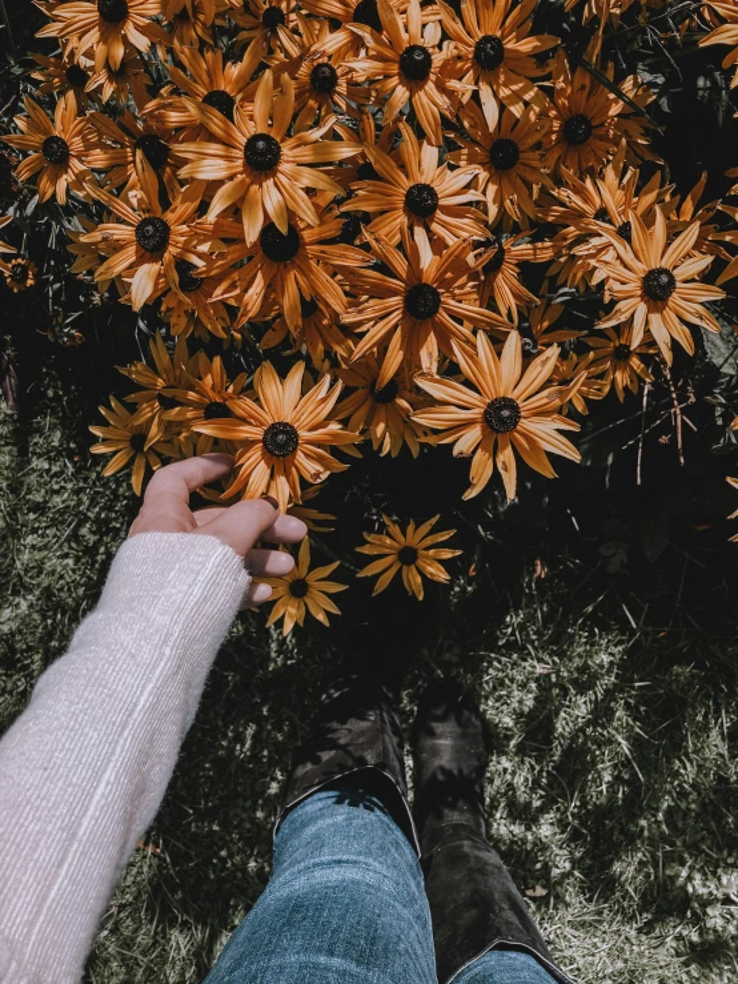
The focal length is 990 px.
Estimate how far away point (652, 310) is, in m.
0.587
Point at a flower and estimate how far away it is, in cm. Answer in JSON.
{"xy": [264, 160], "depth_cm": 53.9}
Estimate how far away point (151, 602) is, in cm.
55.1
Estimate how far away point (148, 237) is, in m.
0.580
